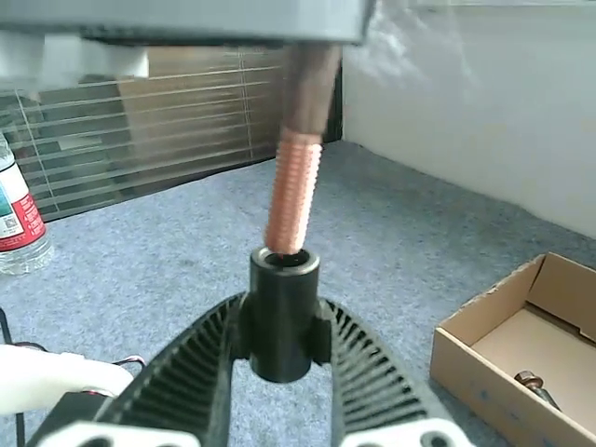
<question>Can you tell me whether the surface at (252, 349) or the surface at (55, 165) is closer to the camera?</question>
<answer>The surface at (252, 349)</answer>
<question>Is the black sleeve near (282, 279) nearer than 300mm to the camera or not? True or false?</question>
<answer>True</answer>
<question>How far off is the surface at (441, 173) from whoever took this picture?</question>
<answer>654mm</answer>
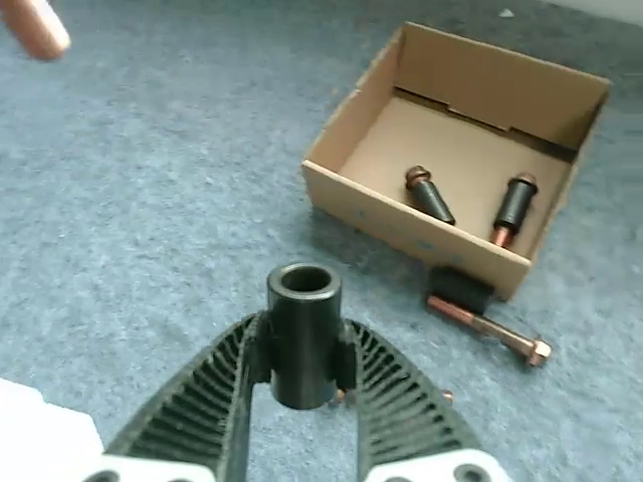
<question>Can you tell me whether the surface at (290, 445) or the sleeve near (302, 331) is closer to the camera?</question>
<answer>The sleeve near (302, 331)</answer>
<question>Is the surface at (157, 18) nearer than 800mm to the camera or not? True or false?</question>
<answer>True</answer>
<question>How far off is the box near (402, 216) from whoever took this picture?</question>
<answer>272mm</answer>
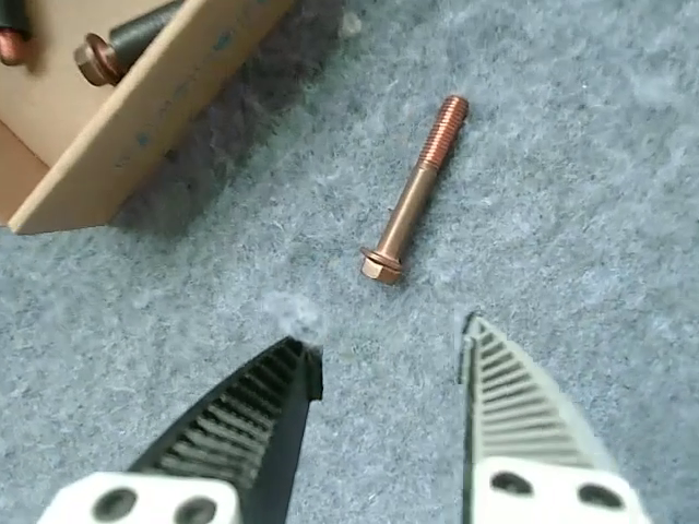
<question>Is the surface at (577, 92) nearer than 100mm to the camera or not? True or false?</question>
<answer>False</answer>
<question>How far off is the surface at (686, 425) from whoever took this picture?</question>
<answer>191mm</answer>
